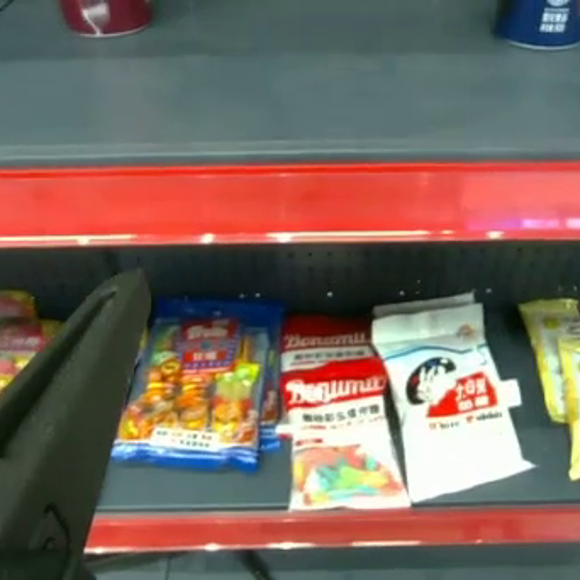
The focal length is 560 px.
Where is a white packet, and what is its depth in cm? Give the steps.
Pixel: (460, 441)
Edges: (424, 313), (472, 486)
Size in pixels = √((472 - 424)² + (486 - 313)²) = 180 px
True size ≈ 21.0 cm
Distance from the camera = focal length × true size / size in pixels = 560 × 21.0 / 180 = 65.3 cm
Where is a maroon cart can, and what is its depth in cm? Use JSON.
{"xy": [114, 24], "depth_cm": 41.5}
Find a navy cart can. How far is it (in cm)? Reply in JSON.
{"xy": [540, 24], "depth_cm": 37.8}
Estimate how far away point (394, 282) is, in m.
0.74
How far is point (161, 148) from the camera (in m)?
0.28
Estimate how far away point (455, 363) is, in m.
0.65
